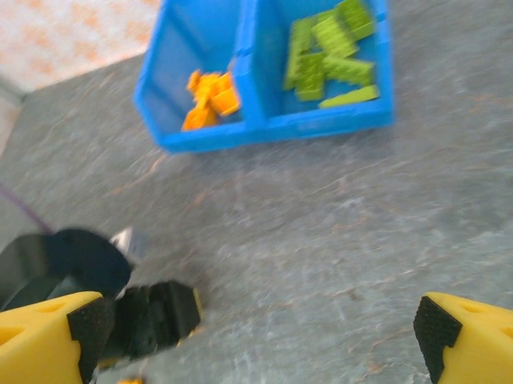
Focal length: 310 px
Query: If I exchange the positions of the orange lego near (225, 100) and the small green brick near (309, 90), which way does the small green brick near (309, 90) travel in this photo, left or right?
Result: left
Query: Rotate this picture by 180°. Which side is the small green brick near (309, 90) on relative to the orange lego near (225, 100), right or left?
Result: left
